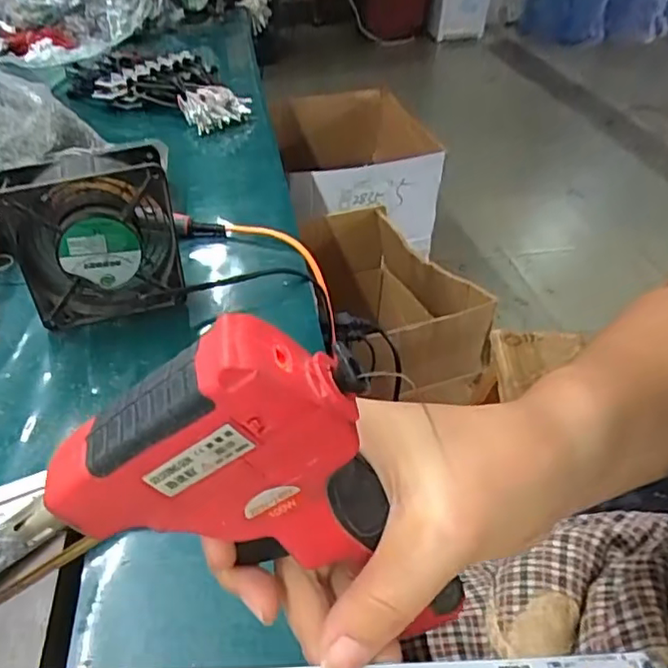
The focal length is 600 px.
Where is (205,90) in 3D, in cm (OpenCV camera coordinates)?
(-18.1, -33.0, 86.2)

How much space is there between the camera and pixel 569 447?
21.1 cm

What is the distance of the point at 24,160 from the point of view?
658 mm

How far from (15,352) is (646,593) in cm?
44.5

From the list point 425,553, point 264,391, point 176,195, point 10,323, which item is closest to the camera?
point 264,391

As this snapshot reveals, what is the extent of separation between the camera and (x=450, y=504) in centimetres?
18.2

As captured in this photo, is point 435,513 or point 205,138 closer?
point 435,513

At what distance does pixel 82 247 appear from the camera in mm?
442

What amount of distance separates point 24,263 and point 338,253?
799 millimetres

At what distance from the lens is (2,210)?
40.8cm

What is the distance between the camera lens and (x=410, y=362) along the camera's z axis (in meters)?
0.94

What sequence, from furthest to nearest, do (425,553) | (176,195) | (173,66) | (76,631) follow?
(173,66), (176,195), (76,631), (425,553)

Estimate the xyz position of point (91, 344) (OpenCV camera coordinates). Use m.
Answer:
(-0.194, 0.009, 0.464)

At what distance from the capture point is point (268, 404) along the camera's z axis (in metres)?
0.15

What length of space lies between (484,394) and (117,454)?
75.0cm

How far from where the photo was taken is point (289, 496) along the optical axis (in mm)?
174

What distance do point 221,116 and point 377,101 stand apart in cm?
104.4

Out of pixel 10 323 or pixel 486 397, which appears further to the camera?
pixel 486 397

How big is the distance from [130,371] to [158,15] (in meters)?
1.11

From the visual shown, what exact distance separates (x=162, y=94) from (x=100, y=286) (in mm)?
554

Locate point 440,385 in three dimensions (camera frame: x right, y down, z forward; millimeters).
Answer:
(167, 89, 1008)

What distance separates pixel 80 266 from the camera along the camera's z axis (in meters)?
0.45
